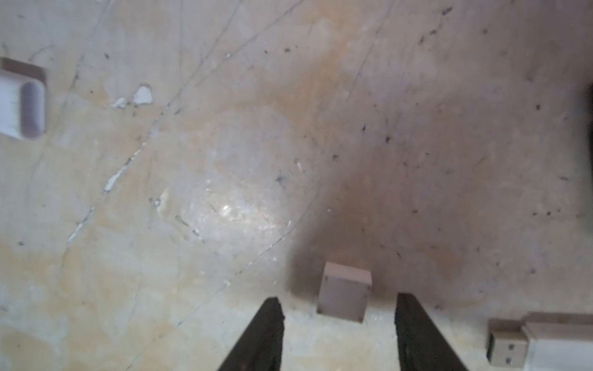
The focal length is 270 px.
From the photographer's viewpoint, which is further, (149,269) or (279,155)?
(149,269)

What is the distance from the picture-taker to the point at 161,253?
119 mm

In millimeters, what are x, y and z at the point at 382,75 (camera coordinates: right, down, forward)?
(28, -33, 84)

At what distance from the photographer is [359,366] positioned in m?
0.119

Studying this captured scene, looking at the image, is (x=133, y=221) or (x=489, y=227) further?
(x=133, y=221)

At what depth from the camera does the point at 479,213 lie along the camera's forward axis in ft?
0.298

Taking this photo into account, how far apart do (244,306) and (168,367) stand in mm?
47

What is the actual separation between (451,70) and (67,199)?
14.6 centimetres

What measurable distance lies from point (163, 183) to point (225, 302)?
0.165 ft

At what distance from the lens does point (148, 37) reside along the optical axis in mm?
95

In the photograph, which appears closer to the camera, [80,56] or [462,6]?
[462,6]

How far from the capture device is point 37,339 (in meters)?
0.142

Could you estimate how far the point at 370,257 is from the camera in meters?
0.103

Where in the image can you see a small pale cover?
[343,292]

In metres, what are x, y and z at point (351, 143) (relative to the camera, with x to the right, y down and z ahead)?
(0.020, -0.014, 0.092)

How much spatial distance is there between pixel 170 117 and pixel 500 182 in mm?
117

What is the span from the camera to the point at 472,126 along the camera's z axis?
0.083 m

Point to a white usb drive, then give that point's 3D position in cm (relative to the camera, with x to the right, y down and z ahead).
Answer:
(566,350), at (10.1, 5.8, 9.4)

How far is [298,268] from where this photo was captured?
110 mm
